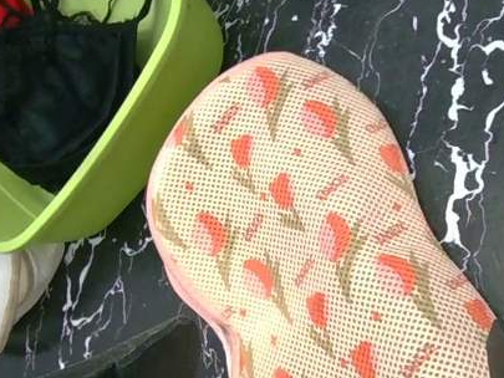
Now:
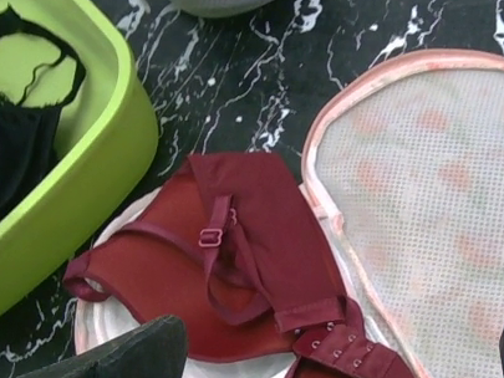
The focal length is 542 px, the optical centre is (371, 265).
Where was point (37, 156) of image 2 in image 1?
[123, 71]
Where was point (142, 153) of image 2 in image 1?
[206, 62]
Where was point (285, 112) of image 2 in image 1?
[337, 7]
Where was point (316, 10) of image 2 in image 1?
out of view
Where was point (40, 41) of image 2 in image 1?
out of view
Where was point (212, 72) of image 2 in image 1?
out of view
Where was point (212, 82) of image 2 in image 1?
out of view
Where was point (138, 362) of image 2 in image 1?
on the gripper
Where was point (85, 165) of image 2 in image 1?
[156, 85]
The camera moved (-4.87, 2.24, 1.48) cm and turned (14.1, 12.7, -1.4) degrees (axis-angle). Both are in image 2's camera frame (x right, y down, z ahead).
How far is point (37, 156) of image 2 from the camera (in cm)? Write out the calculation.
In image 1: (123, 71)
Lens distortion: small
With the camera's turn undone = (123, 71) rotated by (-14.1, -12.7, 1.4) degrees = (-16, 189)
Disparity in x = -16 − 37 = -53 px
Pixels from centre = -16 − 371 = -387 px
Depth = (focal length × move right − pixels from centre × move ahead) / disparity = (542 × (-4.87) − (-387) × 1.48) / (-53) = (-2639.54 − (-572.76)) / (-53) = -2066.78 / (-53) = 39.0 cm
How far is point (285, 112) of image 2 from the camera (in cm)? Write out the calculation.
In image 1: (337, 7)
Lens distortion: small
With the camera's turn undone = (337, 7) rotated by (-14.1, -12.7, 1.4) degrees = (225, 148)
Disparity in x = 225 − 285 = -60 px
Pixels from centre = 225 − 371 = -146 px
Depth = (focal length × move right − pixels from centre × move ahead) / disparity = (542 × (-4.87) − (-146) × 1.48) / (-60) = (-2639.54 − (-216.08)) / (-60) = -2423.46 / (-60) = 40.4 cm
